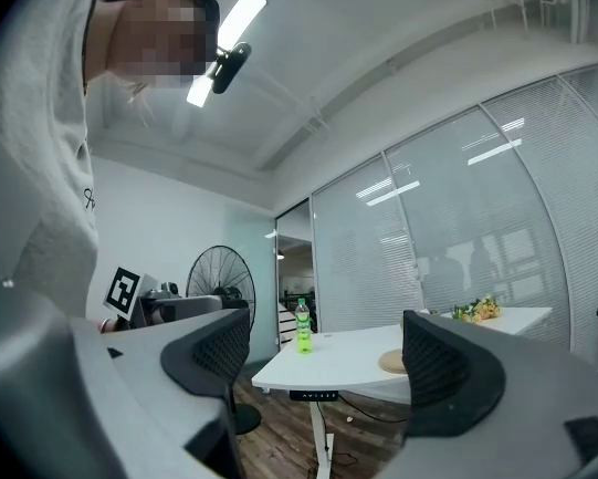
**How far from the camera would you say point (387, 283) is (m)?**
1.266

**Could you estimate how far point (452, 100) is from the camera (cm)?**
86.6

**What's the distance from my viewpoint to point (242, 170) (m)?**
2.700

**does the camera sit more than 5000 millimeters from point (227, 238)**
No

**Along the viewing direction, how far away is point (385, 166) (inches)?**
55.9

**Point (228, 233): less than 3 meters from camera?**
Yes

